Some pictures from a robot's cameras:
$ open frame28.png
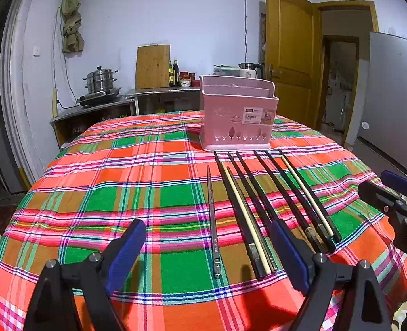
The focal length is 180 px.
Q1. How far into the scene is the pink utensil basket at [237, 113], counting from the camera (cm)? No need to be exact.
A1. 30 cm

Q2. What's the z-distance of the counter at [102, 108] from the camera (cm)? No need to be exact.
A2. 103 cm

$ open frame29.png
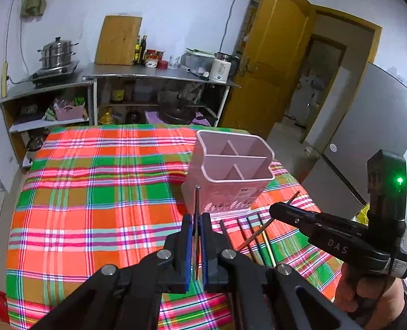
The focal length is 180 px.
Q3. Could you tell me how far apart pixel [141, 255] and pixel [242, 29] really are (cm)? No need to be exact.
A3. 199 cm

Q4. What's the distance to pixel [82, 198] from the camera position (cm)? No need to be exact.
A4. 28 cm

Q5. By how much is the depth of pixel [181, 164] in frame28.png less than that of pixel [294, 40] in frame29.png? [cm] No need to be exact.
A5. 105 cm

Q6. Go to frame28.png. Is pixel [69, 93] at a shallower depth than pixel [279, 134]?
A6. no

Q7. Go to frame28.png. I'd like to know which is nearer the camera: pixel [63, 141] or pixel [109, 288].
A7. pixel [109, 288]

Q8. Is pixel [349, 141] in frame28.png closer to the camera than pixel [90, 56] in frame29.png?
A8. no

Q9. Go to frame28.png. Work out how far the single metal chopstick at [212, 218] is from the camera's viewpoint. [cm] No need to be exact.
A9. 18 cm

